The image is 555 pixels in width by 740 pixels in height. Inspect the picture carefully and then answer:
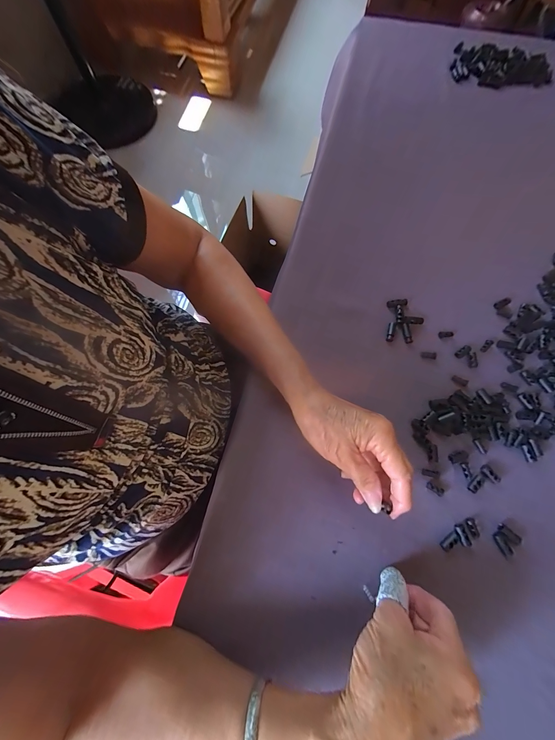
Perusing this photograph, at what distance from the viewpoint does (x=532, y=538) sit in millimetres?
287

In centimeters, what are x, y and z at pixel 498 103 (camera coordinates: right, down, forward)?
(42.2, -51.2, 53.5)

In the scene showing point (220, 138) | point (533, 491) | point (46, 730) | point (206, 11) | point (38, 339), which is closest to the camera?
point (38, 339)

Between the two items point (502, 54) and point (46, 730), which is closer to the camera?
point (46, 730)

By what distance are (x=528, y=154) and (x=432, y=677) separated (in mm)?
895

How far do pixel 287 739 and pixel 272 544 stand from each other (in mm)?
121

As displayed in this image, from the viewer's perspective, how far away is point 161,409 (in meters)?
0.28

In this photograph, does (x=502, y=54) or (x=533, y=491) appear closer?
(x=533, y=491)

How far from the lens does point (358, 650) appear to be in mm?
210

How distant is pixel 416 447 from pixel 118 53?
5.741ft

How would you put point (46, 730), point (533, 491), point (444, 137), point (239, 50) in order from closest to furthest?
point (46, 730) < point (533, 491) < point (444, 137) < point (239, 50)

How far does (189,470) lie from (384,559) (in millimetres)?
216

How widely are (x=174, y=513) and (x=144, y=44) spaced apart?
179.6cm

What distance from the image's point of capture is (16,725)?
18.3 cm

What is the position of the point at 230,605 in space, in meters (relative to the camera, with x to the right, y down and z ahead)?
(-0.045, 0.220, 0.264)

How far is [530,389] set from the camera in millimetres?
334

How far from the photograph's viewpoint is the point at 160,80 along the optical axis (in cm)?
127.2

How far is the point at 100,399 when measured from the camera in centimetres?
21.2

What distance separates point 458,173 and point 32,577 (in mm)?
1116

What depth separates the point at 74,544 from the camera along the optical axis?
26.6cm

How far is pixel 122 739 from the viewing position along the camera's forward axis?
0.19m

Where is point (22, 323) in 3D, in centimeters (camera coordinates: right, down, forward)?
(-14.9, -2.7, 15.8)

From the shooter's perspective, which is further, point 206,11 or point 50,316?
point 206,11
